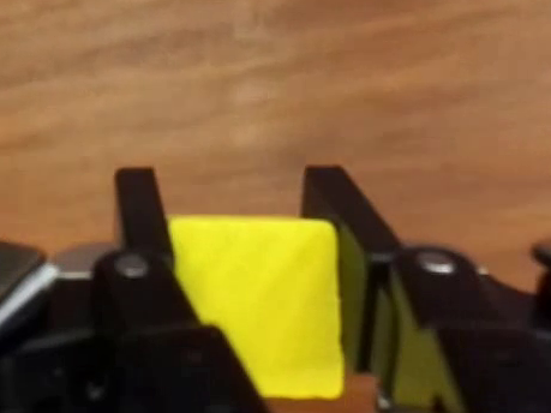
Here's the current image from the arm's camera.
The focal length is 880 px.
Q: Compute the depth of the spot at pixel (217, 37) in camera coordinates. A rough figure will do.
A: 22 cm
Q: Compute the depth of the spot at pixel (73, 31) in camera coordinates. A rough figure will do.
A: 22 cm
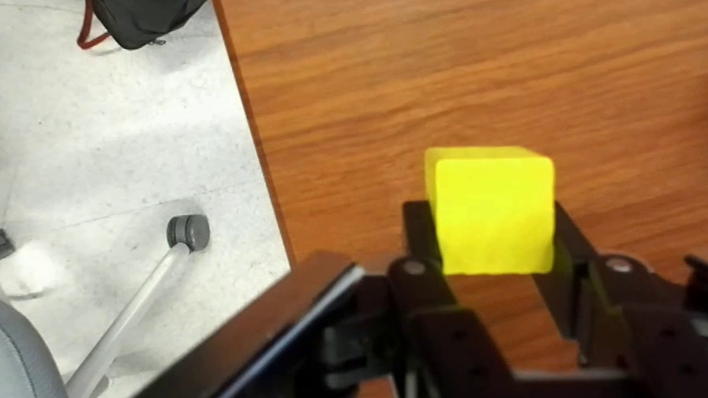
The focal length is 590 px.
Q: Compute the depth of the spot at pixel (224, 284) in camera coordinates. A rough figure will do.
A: 112 cm
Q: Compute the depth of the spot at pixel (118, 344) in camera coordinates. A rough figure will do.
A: 100 cm
